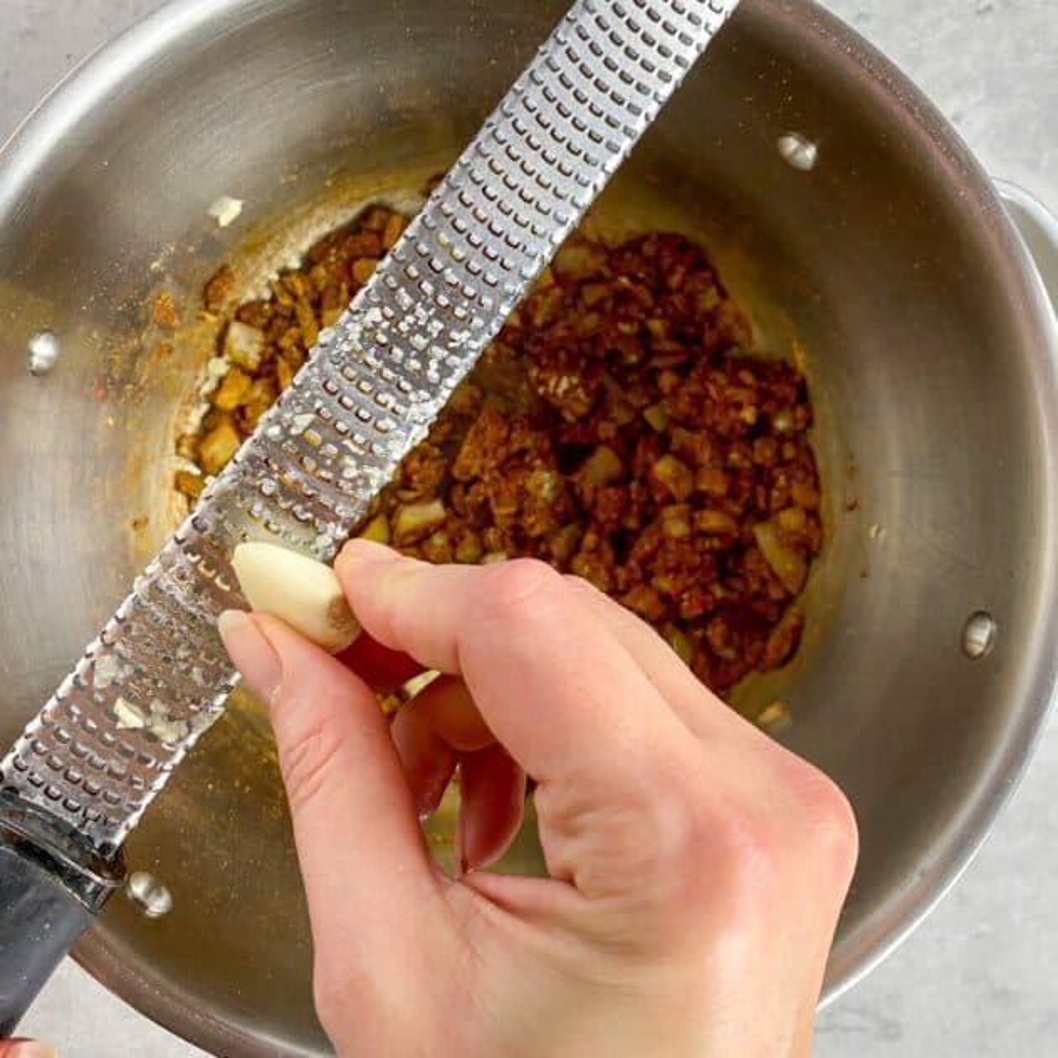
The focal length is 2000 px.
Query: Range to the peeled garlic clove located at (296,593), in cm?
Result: About 34.7 centimetres.
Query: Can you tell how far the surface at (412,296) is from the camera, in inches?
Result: About 14.7 inches.
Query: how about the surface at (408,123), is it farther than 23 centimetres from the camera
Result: Yes.
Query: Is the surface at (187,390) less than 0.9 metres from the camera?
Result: Yes.
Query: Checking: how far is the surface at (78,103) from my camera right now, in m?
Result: About 0.401 metres.
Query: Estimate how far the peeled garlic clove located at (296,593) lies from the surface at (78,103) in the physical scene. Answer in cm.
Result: About 12.2 centimetres.
